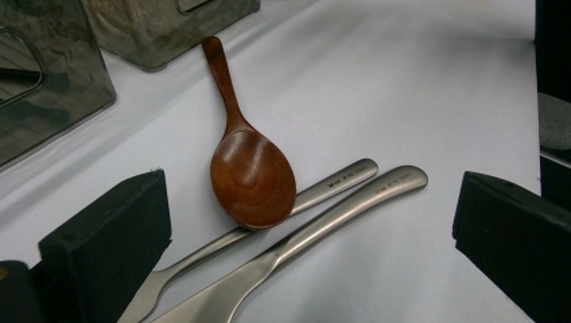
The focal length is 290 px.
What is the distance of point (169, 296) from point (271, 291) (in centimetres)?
4.3

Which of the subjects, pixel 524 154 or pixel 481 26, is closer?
pixel 524 154

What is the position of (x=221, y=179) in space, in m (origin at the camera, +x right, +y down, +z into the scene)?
(-0.032, 0.009, 0.145)

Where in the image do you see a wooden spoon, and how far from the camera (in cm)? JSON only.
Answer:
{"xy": [251, 172], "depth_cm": 14.7}

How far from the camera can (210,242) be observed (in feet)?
0.457

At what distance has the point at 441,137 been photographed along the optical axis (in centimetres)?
20.6

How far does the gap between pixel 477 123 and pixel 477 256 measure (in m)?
0.181

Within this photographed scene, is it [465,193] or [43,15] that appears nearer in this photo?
[465,193]

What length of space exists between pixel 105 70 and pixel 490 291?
0.796ft

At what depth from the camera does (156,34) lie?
0.658ft

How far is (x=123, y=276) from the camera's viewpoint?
0.065m

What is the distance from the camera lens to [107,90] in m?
0.184

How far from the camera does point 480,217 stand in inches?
2.91

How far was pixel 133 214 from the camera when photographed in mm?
68

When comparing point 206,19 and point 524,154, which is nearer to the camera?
point 524,154

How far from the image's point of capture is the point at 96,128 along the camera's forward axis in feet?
0.582

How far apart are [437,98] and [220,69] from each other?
0.173 metres

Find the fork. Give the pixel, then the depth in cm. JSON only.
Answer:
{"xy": [337, 182], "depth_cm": 16.7}

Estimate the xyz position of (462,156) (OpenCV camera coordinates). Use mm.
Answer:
(119, -3, 196)
